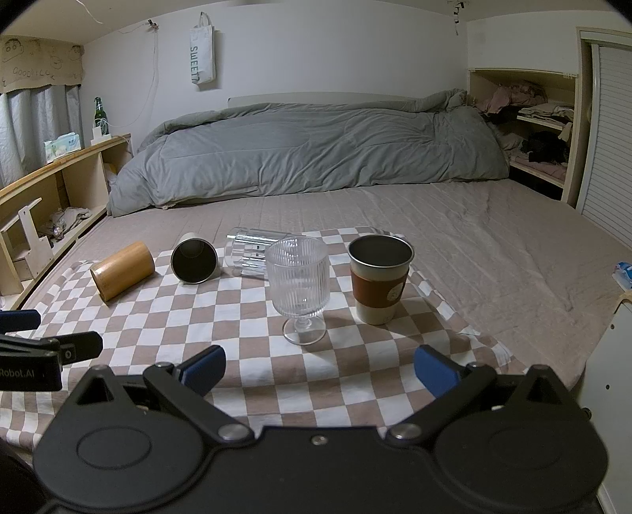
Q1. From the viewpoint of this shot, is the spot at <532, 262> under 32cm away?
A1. no

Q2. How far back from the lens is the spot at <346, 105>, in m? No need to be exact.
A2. 1.29m

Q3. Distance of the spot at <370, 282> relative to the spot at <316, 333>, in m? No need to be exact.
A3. 0.10m

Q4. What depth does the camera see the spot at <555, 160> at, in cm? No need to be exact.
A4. 107cm

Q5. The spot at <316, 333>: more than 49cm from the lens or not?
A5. no

